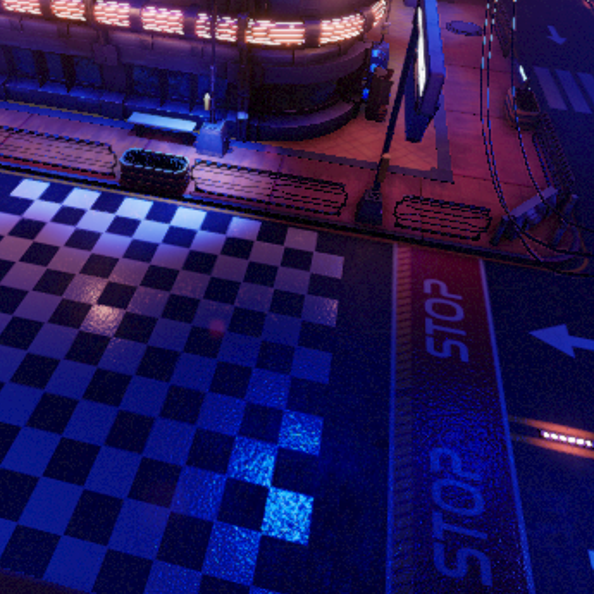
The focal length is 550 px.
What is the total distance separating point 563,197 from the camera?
747 inches

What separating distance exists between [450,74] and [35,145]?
62.8 ft

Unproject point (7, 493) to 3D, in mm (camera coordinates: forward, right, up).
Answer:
(11034, -5777, -3824)

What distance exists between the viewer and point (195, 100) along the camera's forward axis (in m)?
20.1

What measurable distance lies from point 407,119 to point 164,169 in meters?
9.13

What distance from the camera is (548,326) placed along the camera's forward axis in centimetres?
1591

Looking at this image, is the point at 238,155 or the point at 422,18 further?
the point at 238,155

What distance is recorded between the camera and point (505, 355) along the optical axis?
15.0 metres

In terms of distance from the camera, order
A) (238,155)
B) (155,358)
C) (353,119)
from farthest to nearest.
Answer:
(353,119)
(238,155)
(155,358)

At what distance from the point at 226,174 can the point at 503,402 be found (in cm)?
1008

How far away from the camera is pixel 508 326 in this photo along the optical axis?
15731 mm

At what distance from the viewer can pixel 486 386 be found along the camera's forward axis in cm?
1429

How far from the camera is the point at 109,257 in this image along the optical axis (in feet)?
51.3

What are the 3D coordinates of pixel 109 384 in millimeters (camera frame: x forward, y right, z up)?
(12917, -4440, -1985)

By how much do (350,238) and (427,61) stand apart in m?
8.22

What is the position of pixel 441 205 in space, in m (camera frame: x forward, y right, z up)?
(16.99, 4.33, 2.88)

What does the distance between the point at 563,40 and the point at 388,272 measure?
23713 millimetres

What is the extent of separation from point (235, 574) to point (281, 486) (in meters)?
1.86

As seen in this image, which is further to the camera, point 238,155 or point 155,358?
point 238,155

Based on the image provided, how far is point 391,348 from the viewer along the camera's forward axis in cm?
1471

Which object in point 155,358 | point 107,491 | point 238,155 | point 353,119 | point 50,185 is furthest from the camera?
point 353,119

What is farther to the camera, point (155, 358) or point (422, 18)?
point (155, 358)

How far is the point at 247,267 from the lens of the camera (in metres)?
16.0
